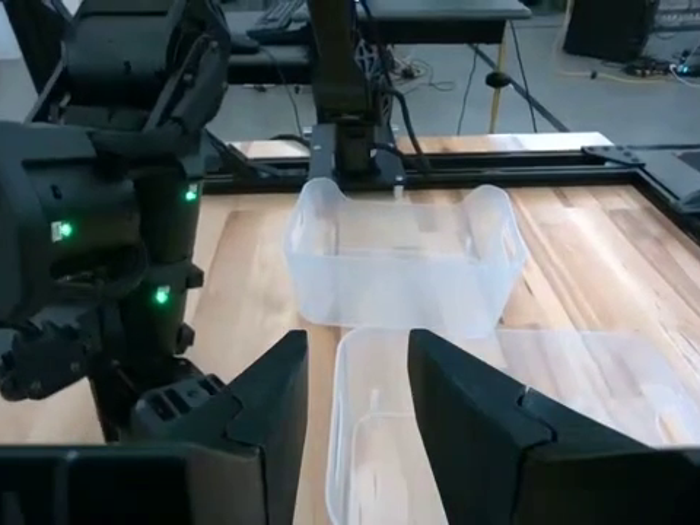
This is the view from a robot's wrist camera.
> Is the point at <171, 397> in excess of 50 cm from the lens? Answer in JSON.
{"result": false}
> Estimate the camera's range to the point at <267, 120>. Use centimeters. Answer in JSON.
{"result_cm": 277}
> The point at <247, 165> is how far from the camera in centimeters? Answer in JSON.
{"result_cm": 62}
> How far do you reckon the point at <136, 384> is from the point at <642, 40> in centimeters? Answer in JSON.
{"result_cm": 510}
> Which one's nearer, the point at <59, 145> or the point at <481, 336>? Answer in JSON.
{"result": "point at <59, 145>"}
